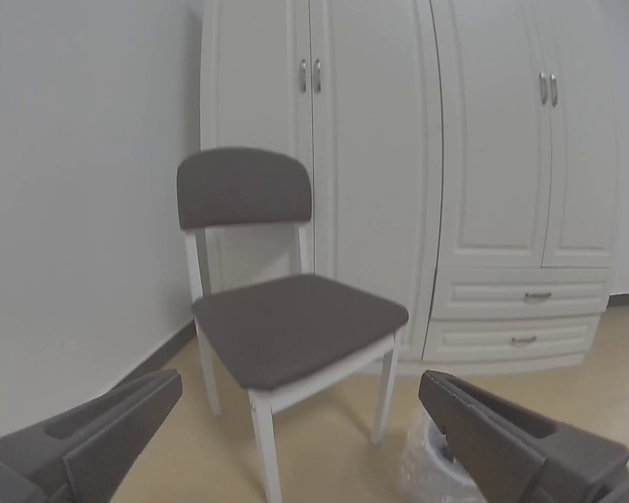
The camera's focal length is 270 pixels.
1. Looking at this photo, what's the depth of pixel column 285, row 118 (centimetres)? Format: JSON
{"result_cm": 78.3}
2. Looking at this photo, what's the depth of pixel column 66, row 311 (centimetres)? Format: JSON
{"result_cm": 54.5}
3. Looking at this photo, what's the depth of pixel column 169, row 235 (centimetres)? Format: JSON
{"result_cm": 101.7}
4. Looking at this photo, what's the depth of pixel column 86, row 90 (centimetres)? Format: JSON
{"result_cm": 54.1}
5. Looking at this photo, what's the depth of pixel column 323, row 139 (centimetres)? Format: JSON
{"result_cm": 78.4}
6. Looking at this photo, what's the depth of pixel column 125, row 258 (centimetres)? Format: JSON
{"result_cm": 78.0}
